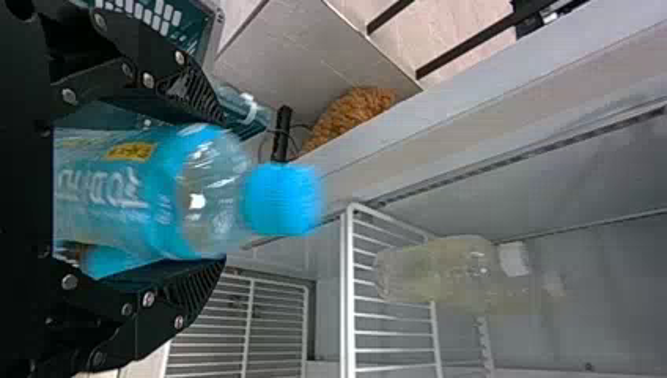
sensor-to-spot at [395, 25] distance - 48.6 in.
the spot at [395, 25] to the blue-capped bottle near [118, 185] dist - 50.1 in.
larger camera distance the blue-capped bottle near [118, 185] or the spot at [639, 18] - The spot at [639, 18].
